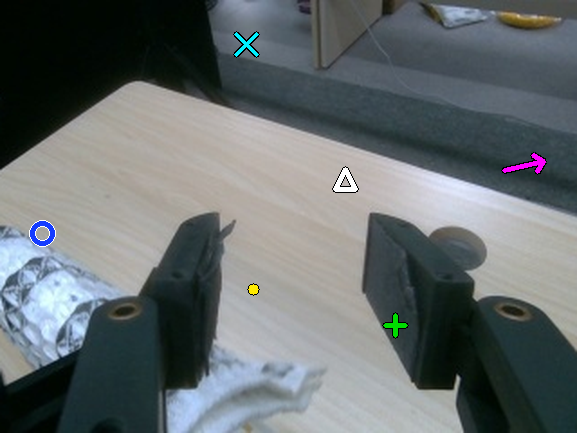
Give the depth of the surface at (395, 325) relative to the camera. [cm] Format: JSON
{"value_cm": 8.7}

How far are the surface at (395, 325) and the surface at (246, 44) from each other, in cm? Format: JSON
{"value_cm": 212.2}

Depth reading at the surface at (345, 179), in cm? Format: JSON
{"value_cm": 43.1}

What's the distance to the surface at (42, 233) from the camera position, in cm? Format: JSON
{"value_cm": 42.1}

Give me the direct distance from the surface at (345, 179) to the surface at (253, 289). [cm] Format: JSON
{"value_cm": 16.1}

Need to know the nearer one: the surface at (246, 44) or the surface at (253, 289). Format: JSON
{"value": "surface at (253, 289)"}

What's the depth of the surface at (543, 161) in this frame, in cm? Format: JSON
{"value_cm": 127.6}

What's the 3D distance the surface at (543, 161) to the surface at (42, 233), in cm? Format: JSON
{"value_cm": 138.0}

